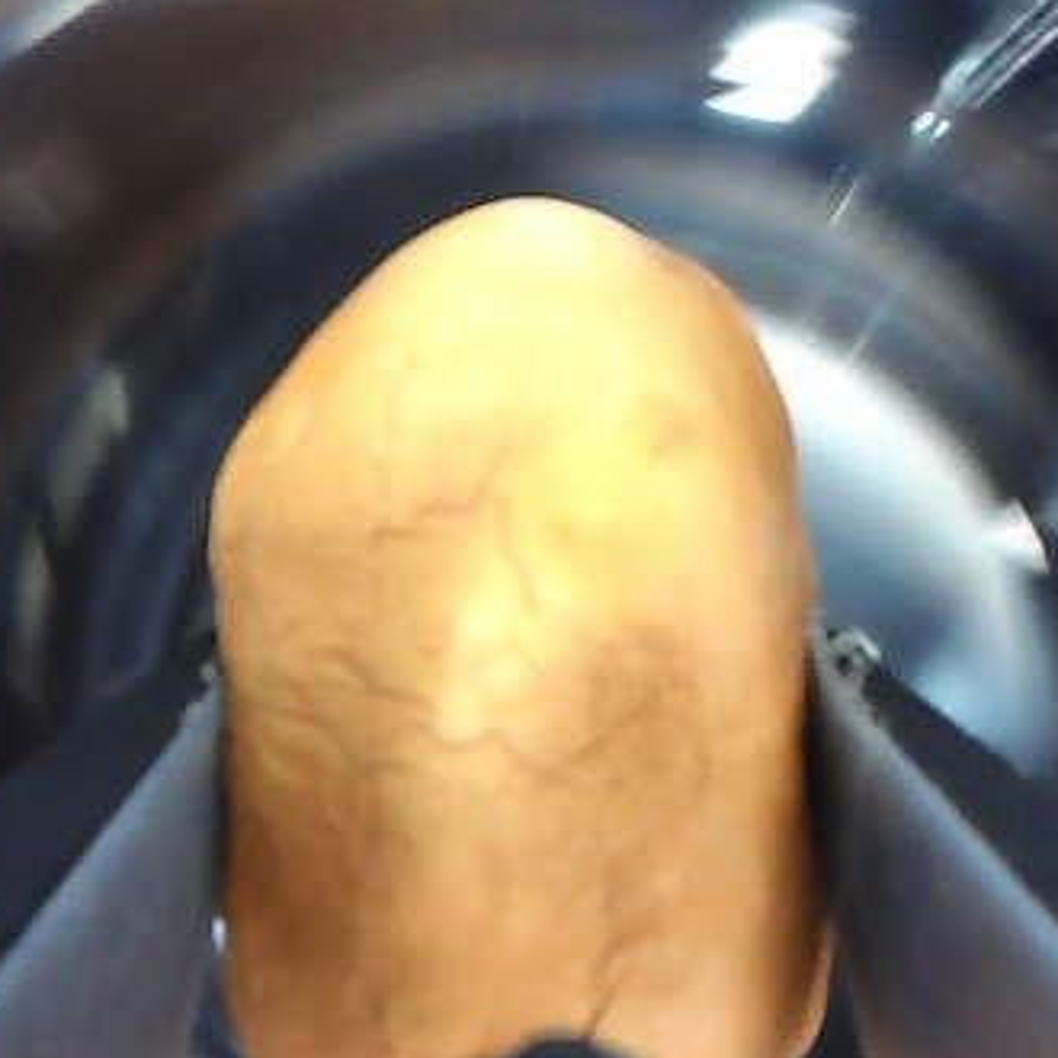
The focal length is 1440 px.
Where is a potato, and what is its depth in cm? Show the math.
Position in the image: (514, 553)
Edge pixels: (499, 203), (529, 1043)
Size in pixels = √((529 - 499)² + (1043 - 203)²) = 841 px
Real size ≈ 6.5 cm
Depth = focal length × real size / size in pixels = 1440 × 6.5 / 841 = 11.1 cm
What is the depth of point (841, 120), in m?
0.205
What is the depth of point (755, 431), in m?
0.119
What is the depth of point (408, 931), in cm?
10.3
